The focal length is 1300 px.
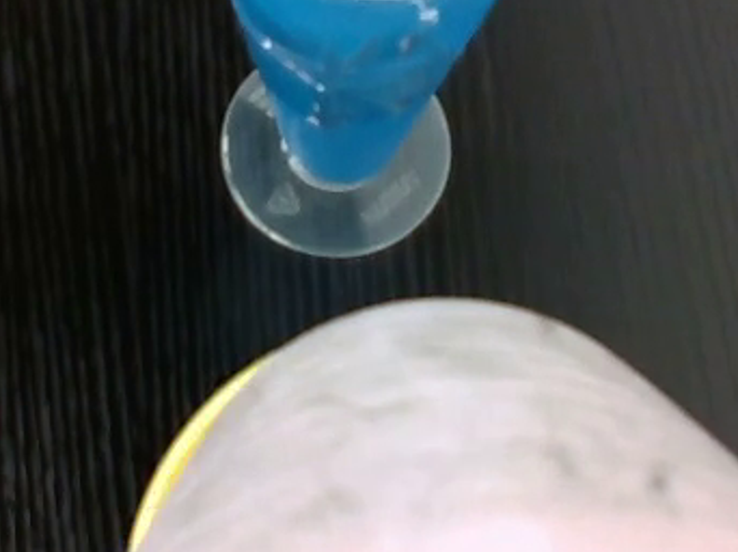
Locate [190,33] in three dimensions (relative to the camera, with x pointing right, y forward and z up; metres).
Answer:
(-0.040, 0.290, 0.054)

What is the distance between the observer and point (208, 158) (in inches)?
11.11

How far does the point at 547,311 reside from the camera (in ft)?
0.920

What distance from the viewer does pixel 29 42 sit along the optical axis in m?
0.286

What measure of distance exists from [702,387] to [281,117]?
0.358 ft

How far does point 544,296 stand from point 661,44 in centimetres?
6.5

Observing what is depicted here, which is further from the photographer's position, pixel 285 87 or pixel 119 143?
pixel 119 143

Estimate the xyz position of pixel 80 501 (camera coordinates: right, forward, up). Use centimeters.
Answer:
(-5.9, 26.1, -4.6)

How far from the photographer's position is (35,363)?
267mm

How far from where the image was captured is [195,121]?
0.284m

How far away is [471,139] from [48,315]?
9.9 centimetres

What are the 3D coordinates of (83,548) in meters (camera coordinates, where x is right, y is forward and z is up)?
(-0.058, 0.259, -0.055)

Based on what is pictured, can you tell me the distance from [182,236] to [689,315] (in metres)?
0.109

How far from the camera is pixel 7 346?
26.8 centimetres

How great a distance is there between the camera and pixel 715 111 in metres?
0.296

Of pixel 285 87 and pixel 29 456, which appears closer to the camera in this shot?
pixel 285 87

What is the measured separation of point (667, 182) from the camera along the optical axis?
0.290m

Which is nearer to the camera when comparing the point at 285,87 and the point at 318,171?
the point at 285,87

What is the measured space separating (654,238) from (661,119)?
28 mm

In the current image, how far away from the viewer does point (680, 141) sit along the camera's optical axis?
29.3cm

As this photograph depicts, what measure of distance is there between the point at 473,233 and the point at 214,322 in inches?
2.33
